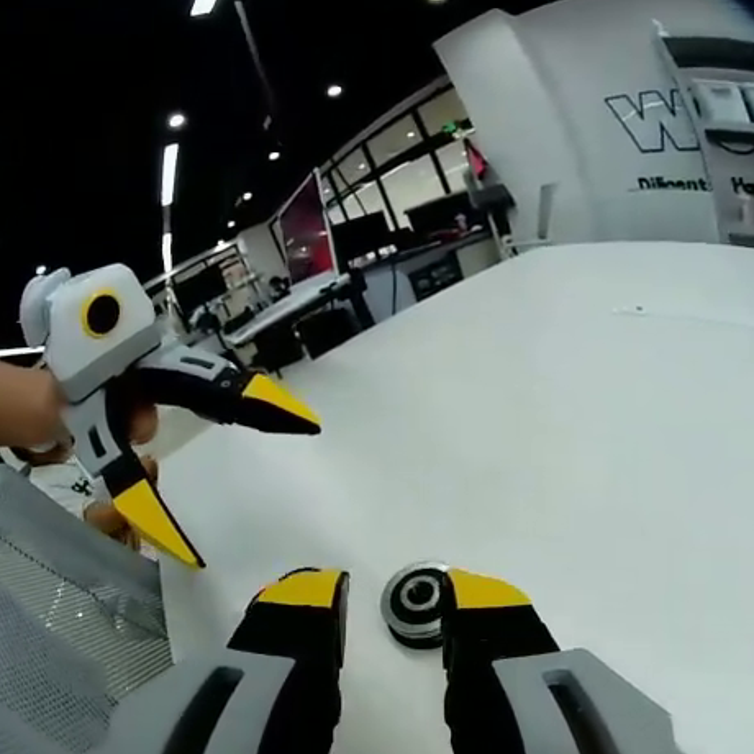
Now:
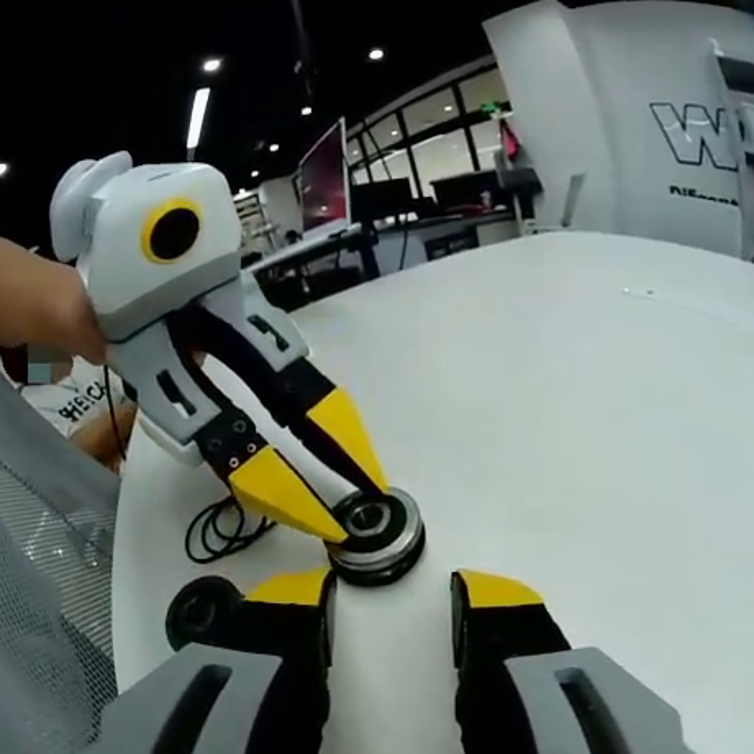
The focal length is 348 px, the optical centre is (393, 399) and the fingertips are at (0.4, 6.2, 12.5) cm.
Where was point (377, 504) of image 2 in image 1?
[428, 579]
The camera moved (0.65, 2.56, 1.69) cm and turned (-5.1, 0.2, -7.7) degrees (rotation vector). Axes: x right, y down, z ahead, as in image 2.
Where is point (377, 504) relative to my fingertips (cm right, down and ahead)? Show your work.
Same point in image 1: (428, 579)
Lens distortion: too large to triangulate
Depth by eye ~ 14.0 cm
Right of the camera ~ -0.6 cm
Down from the camera ~ 4.4 cm
Offset = (right, down, depth) - fingertips = (-0.6, 4.4, 14.0) - (0.4, 6.2, 12.5) = (-1.0, -1.8, 1.5) cm
Would closing now pinch that exact spot? no
